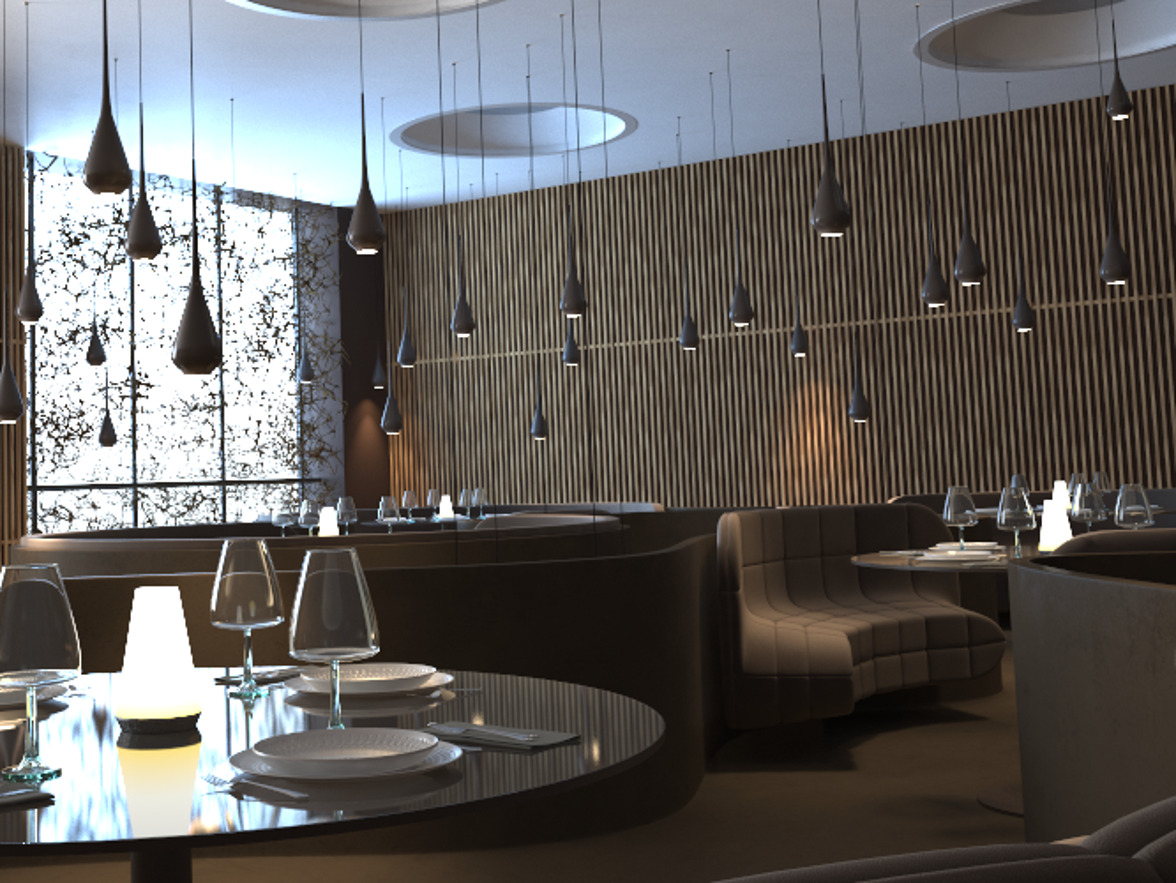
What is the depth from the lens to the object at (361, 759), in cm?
221.0
